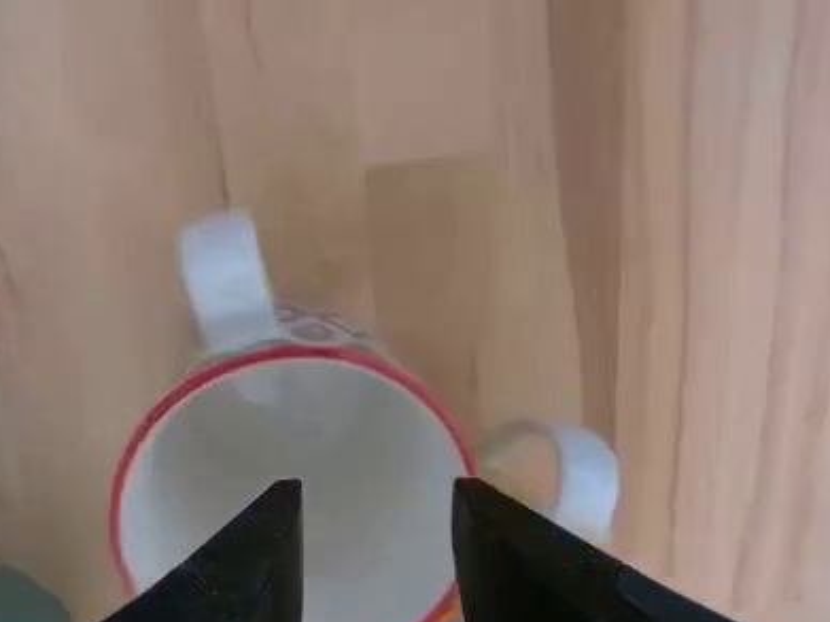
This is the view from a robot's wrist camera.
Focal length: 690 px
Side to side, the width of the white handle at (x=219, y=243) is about 1.8 cm.
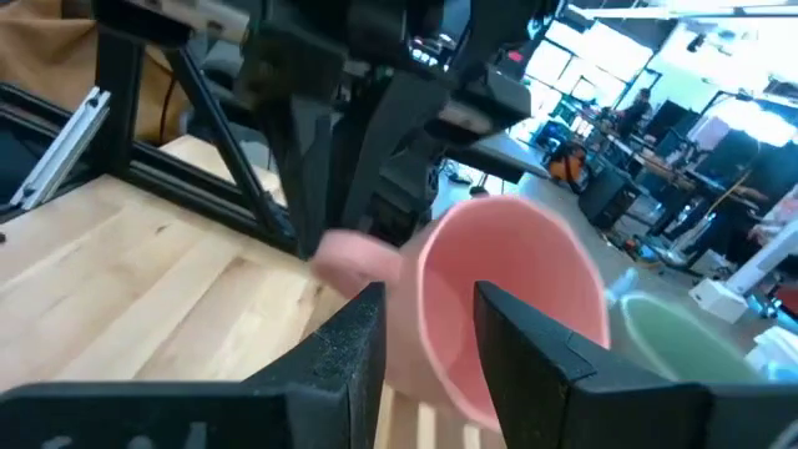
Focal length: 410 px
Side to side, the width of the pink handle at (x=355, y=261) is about 3.1 cm.
